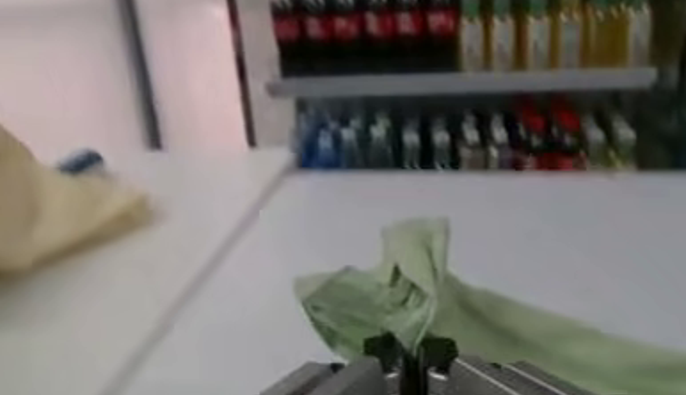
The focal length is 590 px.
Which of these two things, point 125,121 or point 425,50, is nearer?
point 425,50

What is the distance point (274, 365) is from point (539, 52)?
43.78 inches

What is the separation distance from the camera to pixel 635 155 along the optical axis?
4.420 ft

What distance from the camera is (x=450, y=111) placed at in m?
1.541

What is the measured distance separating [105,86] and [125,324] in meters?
1.822

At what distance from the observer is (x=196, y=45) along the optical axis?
6.579 ft

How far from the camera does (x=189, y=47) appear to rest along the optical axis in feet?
6.608

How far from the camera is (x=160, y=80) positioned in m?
2.082

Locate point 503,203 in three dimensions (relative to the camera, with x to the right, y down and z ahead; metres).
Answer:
(0.148, 0.006, 0.527)

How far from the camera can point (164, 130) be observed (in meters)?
2.154

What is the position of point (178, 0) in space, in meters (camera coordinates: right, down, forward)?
(-0.538, -0.646, 1.958)

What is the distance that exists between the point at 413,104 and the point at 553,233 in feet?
3.665

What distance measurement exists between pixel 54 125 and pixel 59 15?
0.375 meters

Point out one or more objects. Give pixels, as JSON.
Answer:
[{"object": "green fabric", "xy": [391, 296]}]

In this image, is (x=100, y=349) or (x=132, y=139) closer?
(x=100, y=349)

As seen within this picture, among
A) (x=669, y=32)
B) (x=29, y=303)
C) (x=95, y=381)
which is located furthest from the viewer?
(x=669, y=32)

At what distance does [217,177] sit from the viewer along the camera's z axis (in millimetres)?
639

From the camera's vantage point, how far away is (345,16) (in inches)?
50.85
